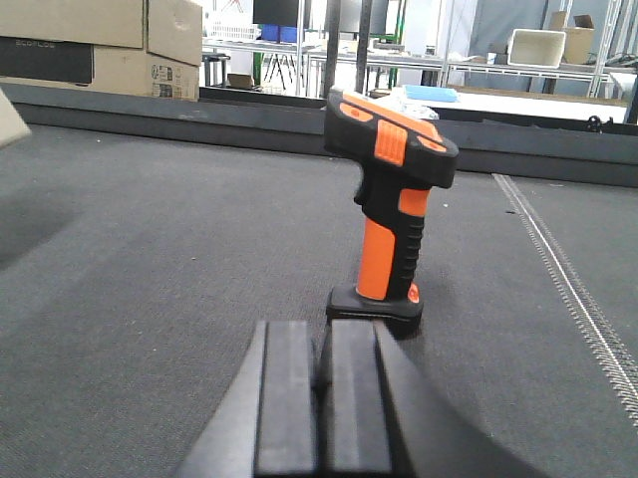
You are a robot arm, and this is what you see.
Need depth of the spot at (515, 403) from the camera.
About 0.329 m.
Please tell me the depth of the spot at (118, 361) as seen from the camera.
About 0.344 m.
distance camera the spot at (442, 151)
About 0.336 m.
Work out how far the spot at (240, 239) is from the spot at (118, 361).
About 0.227 m.
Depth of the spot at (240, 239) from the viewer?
About 0.550 m.
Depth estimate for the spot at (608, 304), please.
About 0.459 m.
